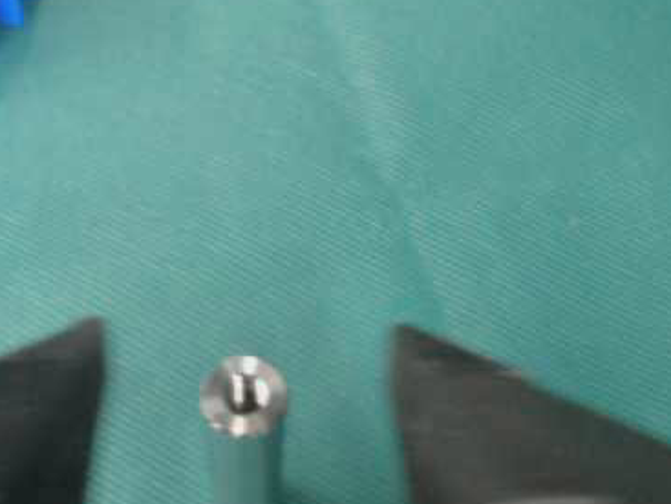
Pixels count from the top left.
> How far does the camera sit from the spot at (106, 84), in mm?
roughly 244 millimeters
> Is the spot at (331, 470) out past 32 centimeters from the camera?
no
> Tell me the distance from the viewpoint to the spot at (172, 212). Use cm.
roughly 22.8 centimeters
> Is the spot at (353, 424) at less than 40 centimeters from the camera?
yes
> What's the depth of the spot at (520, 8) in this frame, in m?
roughly 0.260 meters
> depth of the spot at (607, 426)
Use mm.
roughly 114 millimeters
